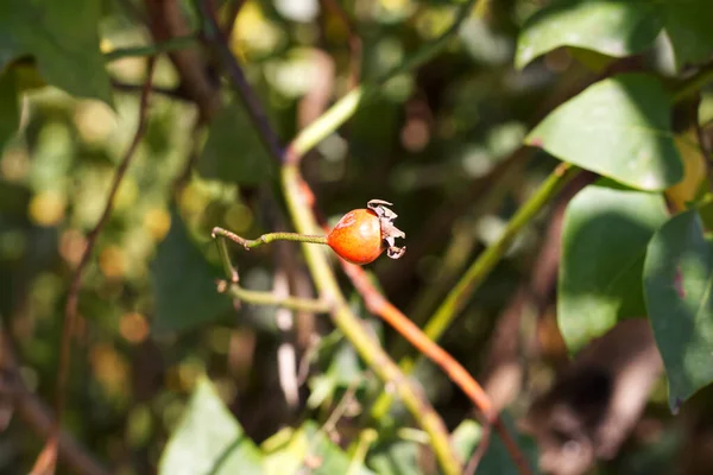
i need the depth for the point at <18, 27>
I need it in m.
The estimated depth of the point at <18, 27> from the camera is 0.300 m.
how far apart the rosehip fruit at pixel <366, 234> and the green leaf at pixel <604, 259>
I need it in m.
A straight line from the rosehip fruit at pixel <366, 234> to the green leaf at pixel <604, 259> would be 0.068 m long.
Looking at this photo, is the green stem at pixel <483, 270> farther from the camera than the rosehip fruit at pixel <366, 234>? Reply YES or NO.
YES
distance the point at <620, 301> and the green stem at pixel <483, 270>
I need it in m.
Measured point to point, the point at <620, 301> and the green stem at pixel <483, 270> are 0.037 m apart.
What is the distance between the point at <18, 27> and the point at <81, 71>, measured point to point in m?
Measured in 3D, the distance from the point at <18, 27> to the point at <81, 71> is 0.017 m.
please estimate depth for the green leaf at pixel <604, 259>
I need it in m.
The camera is separated from the green leaf at pixel <604, 259> by 0.276 m.
Is the point at <81, 71> more than 0.64 m from where the picture was taken? Reply YES or NO.
NO
Estimate the camera's range to the point at <620, 301>. I need it in m.
Along the camera's viewing axis, the point at <620, 301> is 0.276 m out.
